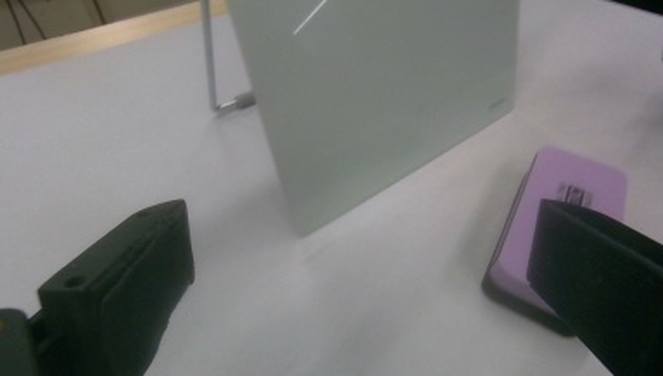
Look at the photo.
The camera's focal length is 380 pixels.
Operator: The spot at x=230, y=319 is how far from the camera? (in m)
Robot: 0.177m
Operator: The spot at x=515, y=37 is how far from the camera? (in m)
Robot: 0.272m
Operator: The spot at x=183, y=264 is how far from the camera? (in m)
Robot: 0.082m
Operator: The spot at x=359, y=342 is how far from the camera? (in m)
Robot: 0.173m
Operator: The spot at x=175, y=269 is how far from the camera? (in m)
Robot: 0.079m
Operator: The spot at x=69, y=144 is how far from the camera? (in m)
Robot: 0.252m
